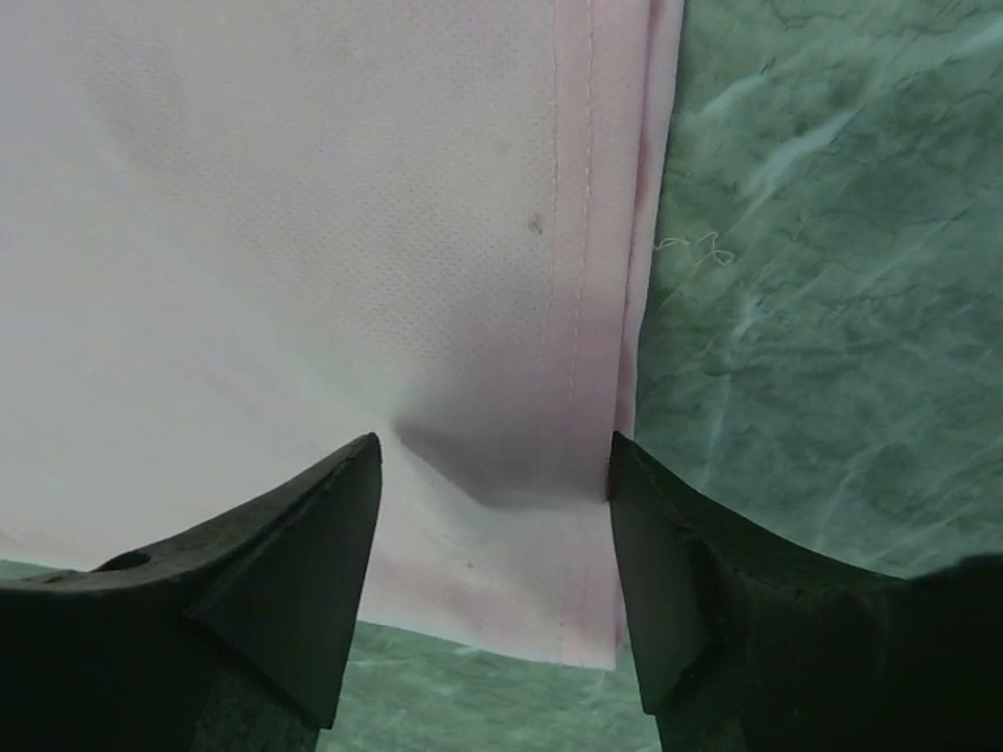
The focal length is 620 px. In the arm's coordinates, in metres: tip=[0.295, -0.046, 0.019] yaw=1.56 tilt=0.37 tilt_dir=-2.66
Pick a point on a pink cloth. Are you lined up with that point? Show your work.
Pink cloth: pixel (301, 226)
Where the gripper would land: (496, 434)
Offset right in the image ≈ -0.044 m
Offset up in the image ≈ 0.051 m
Image right, in the arm's axes = (cos(yaw), sin(yaw)) = (cos(1.56), sin(1.56)) = (0.011, 1.000)
Image up, in the arm's axes = (-sin(yaw), cos(yaw)) = (-1.000, 0.011)
Move = offset right × image right + offset up × image up = -0.044 × (0.011, 1.000) + 0.051 × (-1.000, 0.011) = (-0.051, -0.043) m
Target = tip + move = (0.295, -0.046) + (-0.051, -0.043) = (0.244, -0.089) m
Length of the move = √((-0.051)² + (-0.043)²) = 0.067 m
Lined up (within 0.02 m)? 0.067 ≥ 0.02, so no
